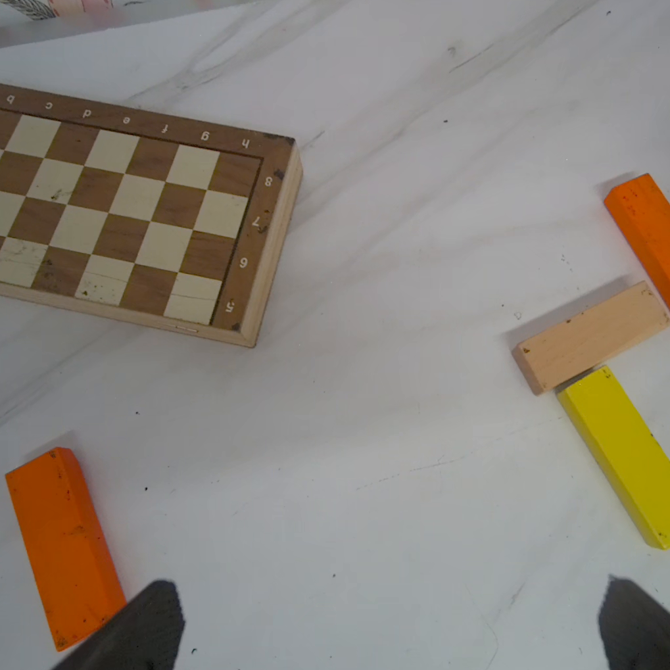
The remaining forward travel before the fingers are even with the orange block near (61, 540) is 10 cm.
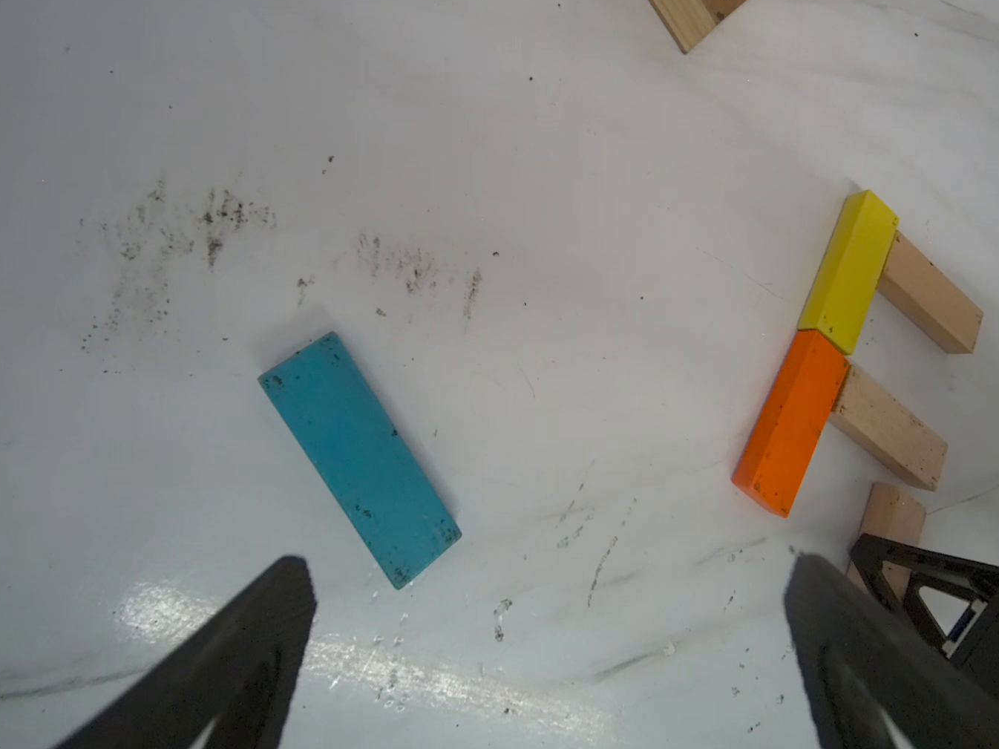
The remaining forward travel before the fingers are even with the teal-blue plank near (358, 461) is 8 cm.
